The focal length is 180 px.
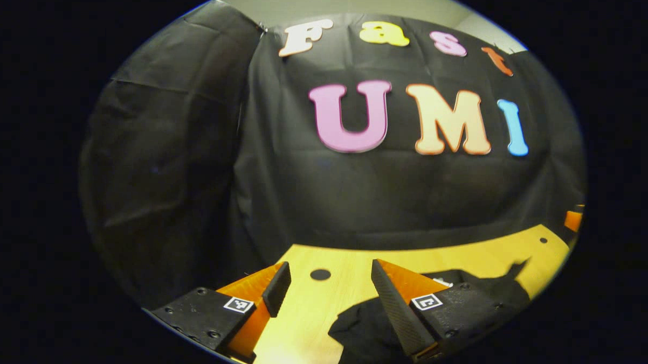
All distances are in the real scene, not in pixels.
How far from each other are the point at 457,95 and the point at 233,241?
1.16 meters

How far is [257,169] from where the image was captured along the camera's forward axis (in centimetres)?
70.6

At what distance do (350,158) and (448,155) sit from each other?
37.1cm

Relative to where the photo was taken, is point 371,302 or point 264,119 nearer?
point 371,302

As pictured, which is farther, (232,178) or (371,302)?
(232,178)

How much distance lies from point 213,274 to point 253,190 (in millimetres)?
436

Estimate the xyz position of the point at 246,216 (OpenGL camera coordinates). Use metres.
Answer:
(-0.341, -0.171, -0.684)

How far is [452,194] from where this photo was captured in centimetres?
50.7

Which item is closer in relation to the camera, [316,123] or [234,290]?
[234,290]

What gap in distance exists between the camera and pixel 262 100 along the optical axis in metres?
0.66

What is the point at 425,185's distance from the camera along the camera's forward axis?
0.53 m

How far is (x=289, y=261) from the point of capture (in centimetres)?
40.4

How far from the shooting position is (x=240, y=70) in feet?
1.83

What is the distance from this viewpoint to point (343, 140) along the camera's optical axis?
0.60 m

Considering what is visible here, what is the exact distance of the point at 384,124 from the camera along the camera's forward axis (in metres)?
0.54

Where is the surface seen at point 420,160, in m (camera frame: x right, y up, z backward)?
(0.336, 0.086, -0.526)

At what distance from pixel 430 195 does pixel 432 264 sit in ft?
0.99
